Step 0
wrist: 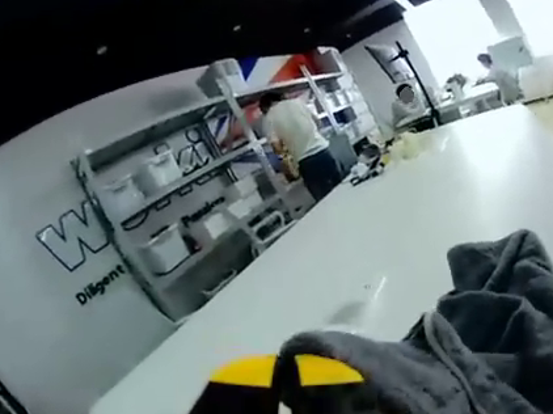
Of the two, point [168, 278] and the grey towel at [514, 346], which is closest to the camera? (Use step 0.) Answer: the grey towel at [514, 346]
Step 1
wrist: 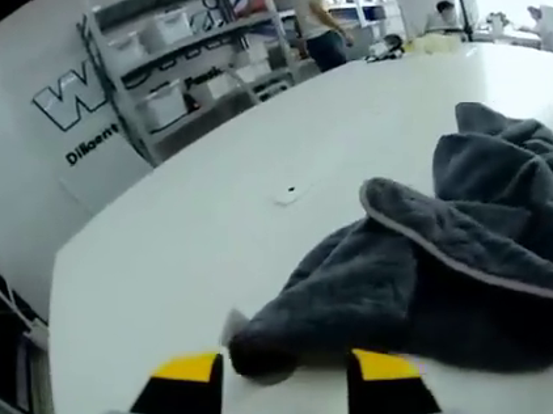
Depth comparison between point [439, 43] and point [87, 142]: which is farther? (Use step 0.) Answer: That would be point [439, 43].
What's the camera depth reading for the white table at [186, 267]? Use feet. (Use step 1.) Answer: Depth: 1.2 ft.
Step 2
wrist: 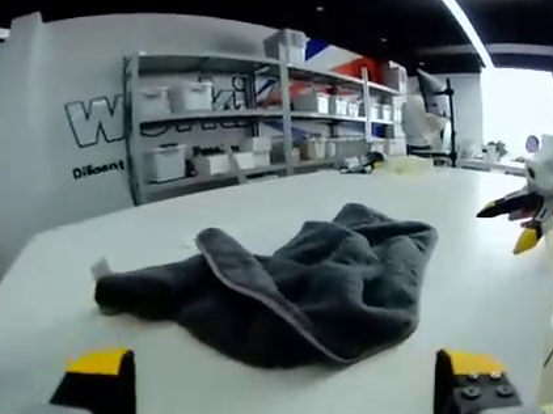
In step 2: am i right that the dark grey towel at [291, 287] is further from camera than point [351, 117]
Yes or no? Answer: no
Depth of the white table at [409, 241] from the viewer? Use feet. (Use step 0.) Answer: 2.0 ft.
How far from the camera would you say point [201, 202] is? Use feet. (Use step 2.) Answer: Around 3.1 ft.
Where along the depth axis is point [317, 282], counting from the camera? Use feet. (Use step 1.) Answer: The depth is 0.7 ft.
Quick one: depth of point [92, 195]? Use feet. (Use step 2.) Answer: It's about 7.4 ft away.
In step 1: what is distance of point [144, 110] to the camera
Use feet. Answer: Roughly 6.2 ft from the viewpoint.
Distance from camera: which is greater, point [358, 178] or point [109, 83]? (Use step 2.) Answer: Point [109, 83] is farther.
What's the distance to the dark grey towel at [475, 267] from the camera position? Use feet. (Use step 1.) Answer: Approximately 0.5 ft.
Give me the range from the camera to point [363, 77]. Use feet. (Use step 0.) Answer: Around 17.2 ft.
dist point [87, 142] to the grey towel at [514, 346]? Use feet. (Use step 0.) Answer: Roughly 10.6 ft.
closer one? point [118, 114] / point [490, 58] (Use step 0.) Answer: Point [118, 114] is the nearer one.
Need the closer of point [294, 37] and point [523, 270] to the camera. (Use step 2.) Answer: The closer one is point [523, 270].
